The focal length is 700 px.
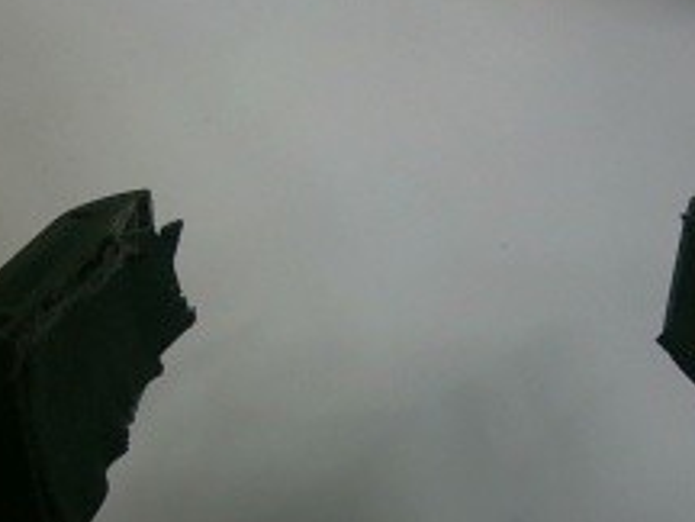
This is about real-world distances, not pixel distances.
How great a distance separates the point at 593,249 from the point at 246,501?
12.2 cm

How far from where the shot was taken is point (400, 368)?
18.4 cm

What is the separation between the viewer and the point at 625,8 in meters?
0.292

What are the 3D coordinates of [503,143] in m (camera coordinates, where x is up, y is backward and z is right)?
(0.040, -0.237, 0.054)

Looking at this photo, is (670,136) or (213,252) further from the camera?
(670,136)

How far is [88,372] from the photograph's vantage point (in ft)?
0.247

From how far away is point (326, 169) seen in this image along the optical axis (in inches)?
8.96

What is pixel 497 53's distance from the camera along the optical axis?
0.270m

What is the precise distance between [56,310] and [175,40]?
0.224m

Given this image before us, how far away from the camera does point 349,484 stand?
0.542 feet

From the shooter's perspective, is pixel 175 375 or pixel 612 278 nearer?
pixel 175 375

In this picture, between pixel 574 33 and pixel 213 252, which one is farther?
pixel 574 33

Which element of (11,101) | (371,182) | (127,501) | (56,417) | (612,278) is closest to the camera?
(56,417)

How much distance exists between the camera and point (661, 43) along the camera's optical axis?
0.906ft

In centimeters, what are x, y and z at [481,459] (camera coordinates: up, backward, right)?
(-4.7, -16.9, 3.2)

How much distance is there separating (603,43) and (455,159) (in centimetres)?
9.6

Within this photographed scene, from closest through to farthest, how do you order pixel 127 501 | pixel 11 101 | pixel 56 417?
pixel 56 417 → pixel 127 501 → pixel 11 101

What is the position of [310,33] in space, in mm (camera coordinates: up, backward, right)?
(91, -275, -15)

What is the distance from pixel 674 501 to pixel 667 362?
0.122 ft

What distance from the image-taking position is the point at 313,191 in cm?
22.2

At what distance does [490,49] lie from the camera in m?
0.271

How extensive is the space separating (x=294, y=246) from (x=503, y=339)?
0.215 feet

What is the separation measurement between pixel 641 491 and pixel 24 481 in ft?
0.467
